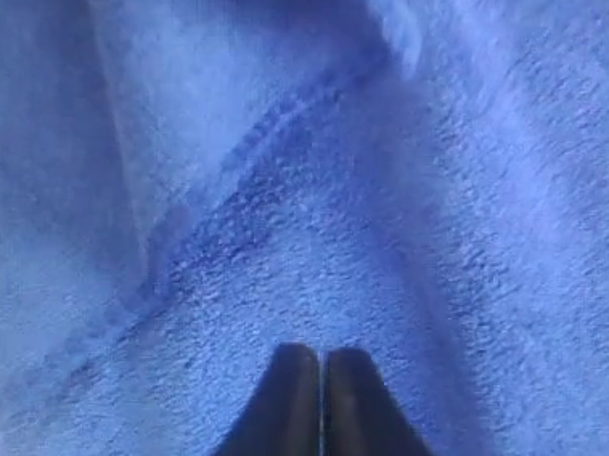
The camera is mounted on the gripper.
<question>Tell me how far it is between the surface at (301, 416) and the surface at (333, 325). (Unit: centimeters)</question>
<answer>Looks like 7.1 cm.</answer>
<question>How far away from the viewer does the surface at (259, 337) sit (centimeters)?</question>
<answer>Depth: 16.7 cm.</answer>
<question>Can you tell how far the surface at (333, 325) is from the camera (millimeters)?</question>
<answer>It's roughly 165 mm from the lens.</answer>
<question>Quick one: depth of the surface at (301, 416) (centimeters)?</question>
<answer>Roughly 9.4 cm from the viewpoint.</answer>
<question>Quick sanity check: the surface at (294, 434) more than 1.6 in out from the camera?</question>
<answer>yes</answer>
